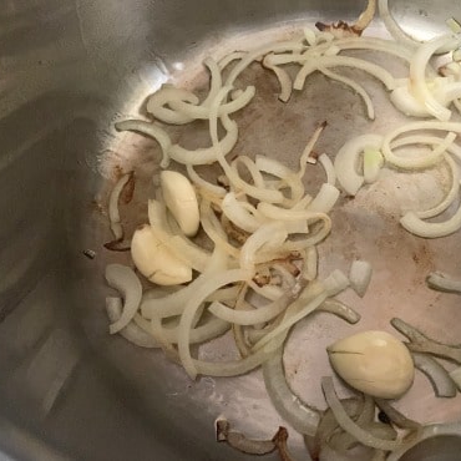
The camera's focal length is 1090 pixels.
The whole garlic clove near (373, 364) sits 37.1 centimetres from the camera.
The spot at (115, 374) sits 37.9 centimetres from the camera.
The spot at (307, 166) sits 42.5 centimetres from the camera.
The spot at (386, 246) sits 41.0 centimetres from the camera.
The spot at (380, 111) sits 44.1 centimetres from the camera.
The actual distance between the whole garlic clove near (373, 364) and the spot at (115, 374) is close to 9.0 centimetres.
